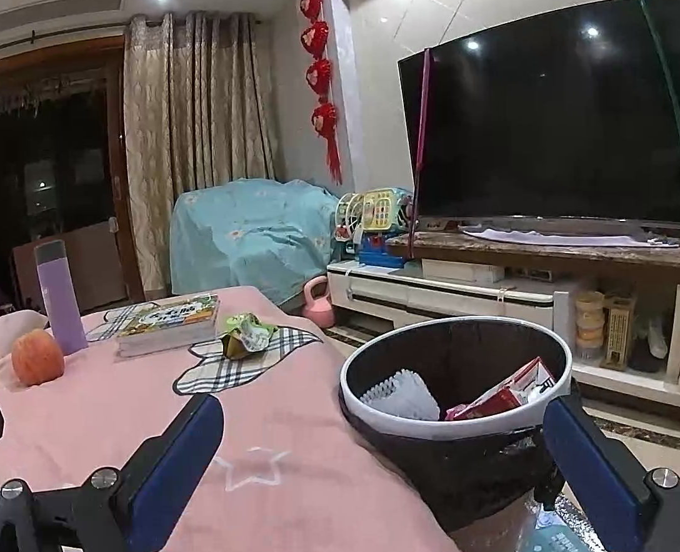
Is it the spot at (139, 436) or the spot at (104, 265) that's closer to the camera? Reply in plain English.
The spot at (139, 436) is the nearer one.

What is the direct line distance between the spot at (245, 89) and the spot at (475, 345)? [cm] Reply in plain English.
The distance is about 278.4 cm.

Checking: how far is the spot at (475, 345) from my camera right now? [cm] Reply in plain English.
39.5 cm, roughly.

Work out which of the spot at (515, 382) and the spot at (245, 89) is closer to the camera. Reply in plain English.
The closer one is the spot at (515, 382).

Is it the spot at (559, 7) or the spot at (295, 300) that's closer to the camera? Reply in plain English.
That's the spot at (559, 7).

